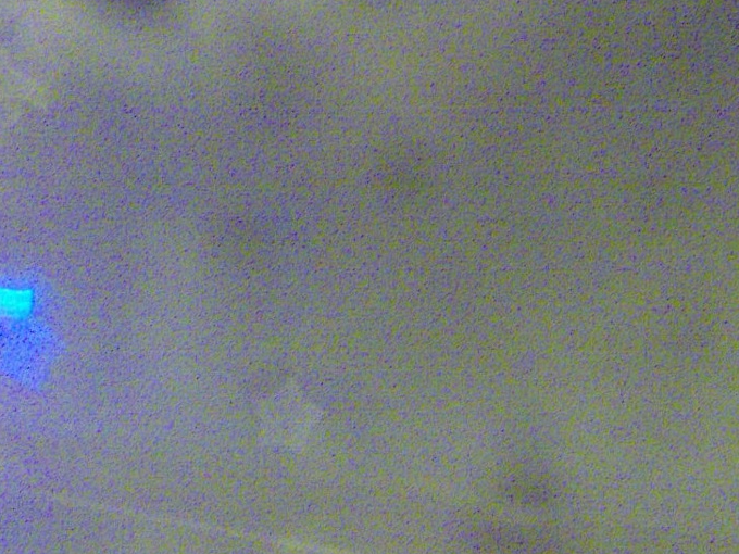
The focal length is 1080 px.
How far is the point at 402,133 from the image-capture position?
8.17 m

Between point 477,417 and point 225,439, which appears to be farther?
point 225,439

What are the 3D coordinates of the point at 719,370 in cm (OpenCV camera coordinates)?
(211, 55, 659)

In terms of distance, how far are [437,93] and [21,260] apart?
574 cm

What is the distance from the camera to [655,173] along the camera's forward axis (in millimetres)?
6921

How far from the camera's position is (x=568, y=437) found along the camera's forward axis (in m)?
7.15

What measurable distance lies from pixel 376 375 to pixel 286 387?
947 millimetres

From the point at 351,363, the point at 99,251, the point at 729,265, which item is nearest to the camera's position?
the point at 729,265

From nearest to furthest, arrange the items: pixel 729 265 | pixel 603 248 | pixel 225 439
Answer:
pixel 729 265
pixel 603 248
pixel 225 439

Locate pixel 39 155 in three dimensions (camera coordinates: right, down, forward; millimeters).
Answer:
(-3444, -1231, 11234)

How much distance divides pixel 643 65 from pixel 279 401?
12.7 feet

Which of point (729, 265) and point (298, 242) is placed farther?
point (298, 242)

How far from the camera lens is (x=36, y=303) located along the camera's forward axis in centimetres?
1138

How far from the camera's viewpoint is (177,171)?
9.92 m

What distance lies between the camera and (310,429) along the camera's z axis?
867 centimetres

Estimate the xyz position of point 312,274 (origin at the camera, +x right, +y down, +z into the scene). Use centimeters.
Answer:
(-46, -2, 877)

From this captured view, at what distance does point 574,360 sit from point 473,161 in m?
1.59

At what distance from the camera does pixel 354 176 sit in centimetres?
859

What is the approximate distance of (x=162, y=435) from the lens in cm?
970

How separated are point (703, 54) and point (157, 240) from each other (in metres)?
5.33

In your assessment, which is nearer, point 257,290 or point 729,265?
point 729,265

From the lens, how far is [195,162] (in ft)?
31.7

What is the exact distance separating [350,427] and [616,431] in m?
2.26
